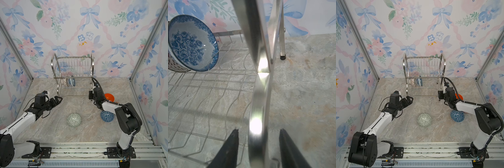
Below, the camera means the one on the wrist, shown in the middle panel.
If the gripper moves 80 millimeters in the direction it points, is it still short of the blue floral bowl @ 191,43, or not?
yep

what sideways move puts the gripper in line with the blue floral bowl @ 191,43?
Roughly 172 millimeters left for the blue floral bowl @ 191,43.

